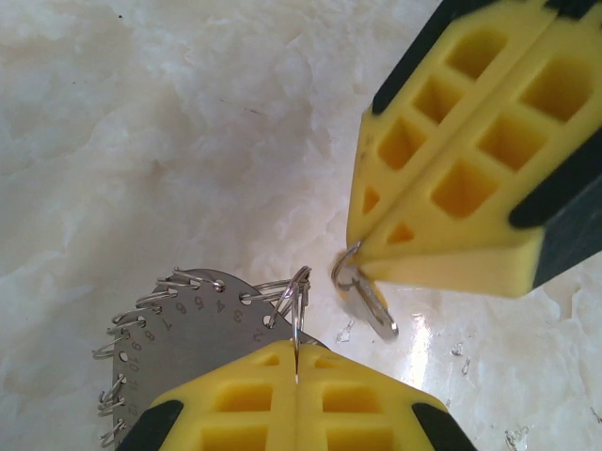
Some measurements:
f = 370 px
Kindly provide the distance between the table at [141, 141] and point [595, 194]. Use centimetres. 23.8 cm.
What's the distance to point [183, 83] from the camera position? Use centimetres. 26.5 cm.
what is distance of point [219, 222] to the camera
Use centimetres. 22.7 cm.
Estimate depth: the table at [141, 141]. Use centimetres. 23.9 cm.
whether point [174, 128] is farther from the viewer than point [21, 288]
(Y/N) Y.
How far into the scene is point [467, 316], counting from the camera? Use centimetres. 23.4 cm.
